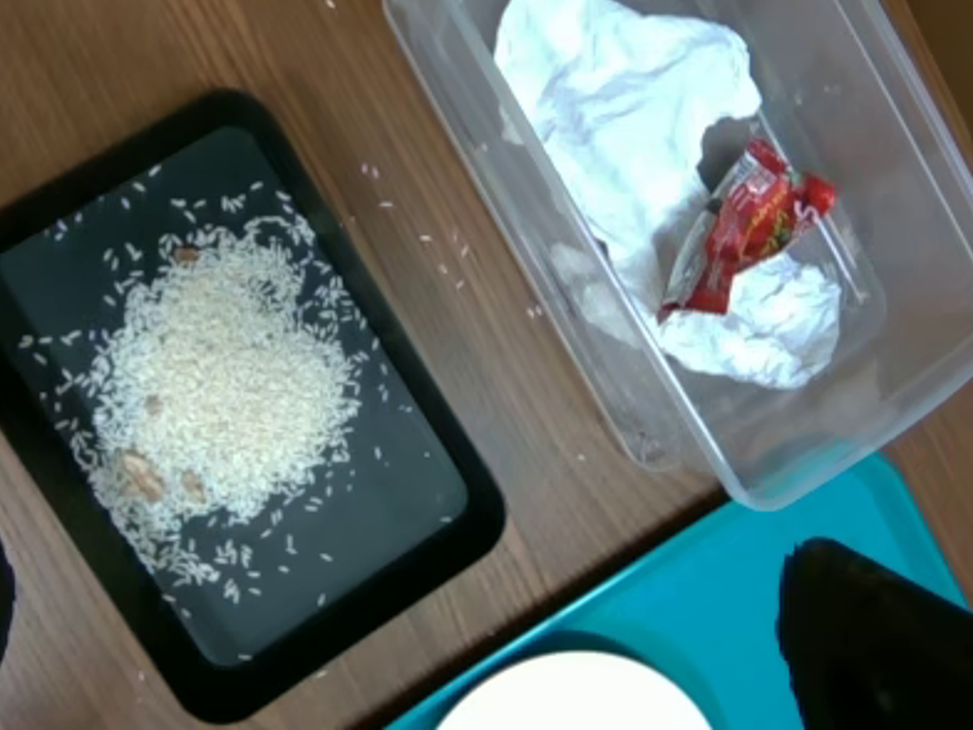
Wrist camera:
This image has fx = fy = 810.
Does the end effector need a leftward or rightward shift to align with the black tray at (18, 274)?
left
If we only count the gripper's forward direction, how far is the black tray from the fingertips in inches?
11.8
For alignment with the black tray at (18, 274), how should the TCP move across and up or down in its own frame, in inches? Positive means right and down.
[-7.7, 4.0]
